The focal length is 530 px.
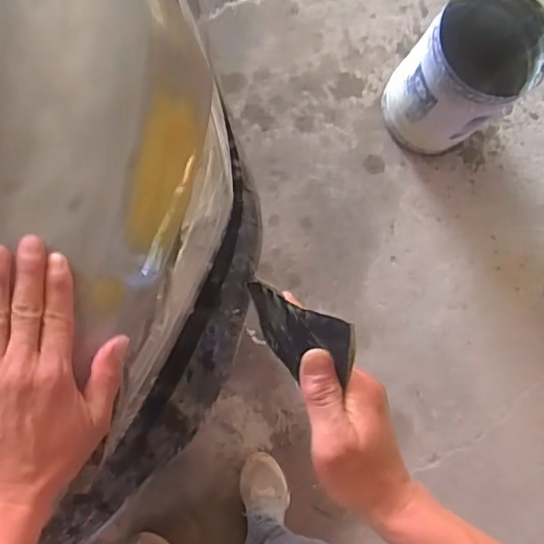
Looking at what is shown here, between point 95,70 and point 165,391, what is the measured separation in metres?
0.444

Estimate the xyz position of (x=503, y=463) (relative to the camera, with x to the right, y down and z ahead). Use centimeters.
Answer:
(64.7, 54.0, 148.4)

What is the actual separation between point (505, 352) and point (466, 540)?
1.308m

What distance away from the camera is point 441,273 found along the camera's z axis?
5.086ft

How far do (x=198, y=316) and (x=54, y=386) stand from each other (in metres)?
0.375

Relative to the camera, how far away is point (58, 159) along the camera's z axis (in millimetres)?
393

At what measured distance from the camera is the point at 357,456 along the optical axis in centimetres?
35.1

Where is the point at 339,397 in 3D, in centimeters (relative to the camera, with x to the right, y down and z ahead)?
(4.7, 8.8, 36.6)

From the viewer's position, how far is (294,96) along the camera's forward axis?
154.3cm

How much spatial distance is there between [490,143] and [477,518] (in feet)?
3.532

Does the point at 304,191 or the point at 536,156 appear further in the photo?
the point at 536,156

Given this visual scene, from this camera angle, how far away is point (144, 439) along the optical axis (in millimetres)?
730

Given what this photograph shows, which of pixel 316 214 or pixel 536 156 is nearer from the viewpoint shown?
pixel 316 214

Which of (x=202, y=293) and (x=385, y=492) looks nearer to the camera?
(x=385, y=492)

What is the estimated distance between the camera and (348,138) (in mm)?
1547

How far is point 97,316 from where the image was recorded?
1.336ft

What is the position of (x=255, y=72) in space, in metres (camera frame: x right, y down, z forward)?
(-0.050, -0.559, 1.536)

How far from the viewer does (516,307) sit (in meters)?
1.576

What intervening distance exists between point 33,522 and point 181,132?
314mm

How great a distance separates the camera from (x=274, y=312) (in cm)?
42.3

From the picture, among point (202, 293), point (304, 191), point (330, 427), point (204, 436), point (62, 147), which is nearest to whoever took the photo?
point (330, 427)

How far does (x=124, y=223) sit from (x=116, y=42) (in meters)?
0.142

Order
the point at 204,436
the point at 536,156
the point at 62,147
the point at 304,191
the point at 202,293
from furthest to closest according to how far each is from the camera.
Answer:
the point at 536,156, the point at 304,191, the point at 204,436, the point at 202,293, the point at 62,147
